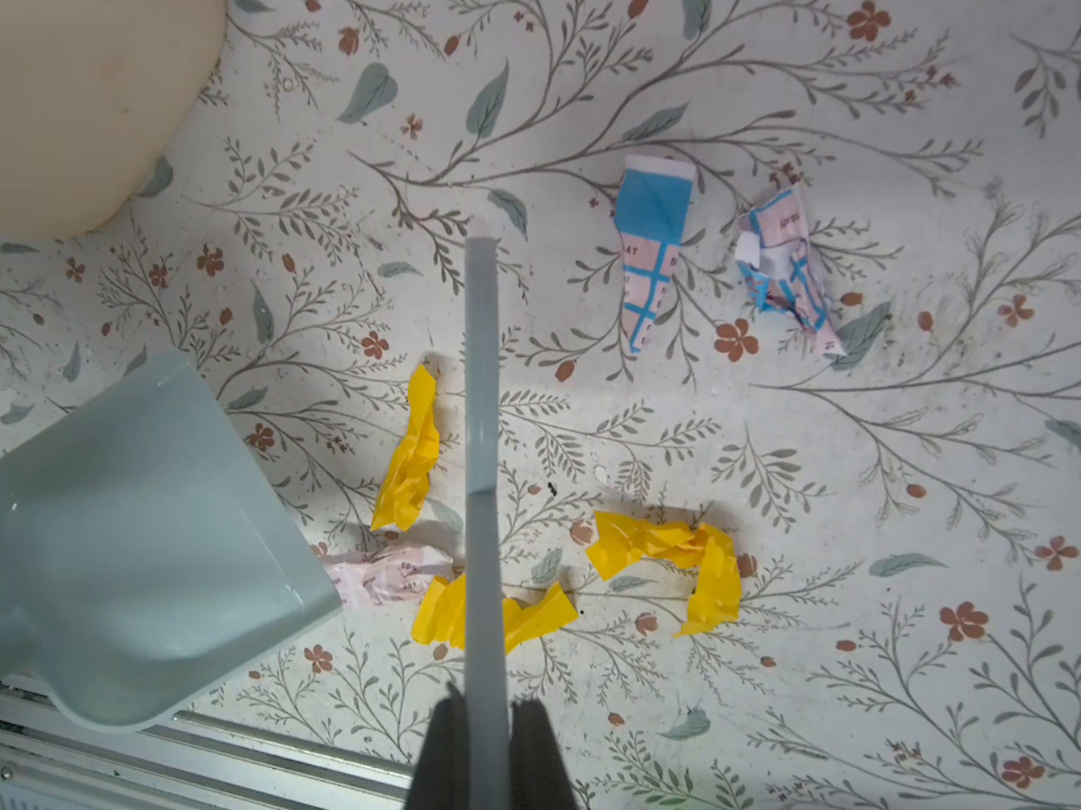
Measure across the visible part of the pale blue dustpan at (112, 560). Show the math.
Actual span ≈ 12.5 cm
Opposite edges: (34, 438), (198, 693)
Span in the image = sqrt((198 - 34)^2 + (693 - 438)^2) = 303 px
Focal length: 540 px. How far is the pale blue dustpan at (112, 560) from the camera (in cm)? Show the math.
Depth = focal length * actual span / span in the image = 540 * 12.5 / 303 = 22.3 cm
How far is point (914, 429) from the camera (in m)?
0.242
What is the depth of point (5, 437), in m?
0.357
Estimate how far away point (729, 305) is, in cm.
24.9
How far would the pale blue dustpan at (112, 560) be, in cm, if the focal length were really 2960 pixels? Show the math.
Depth = focal length * actual span / span in the image = 2960 * 12.5 / 303 = 122.1 cm
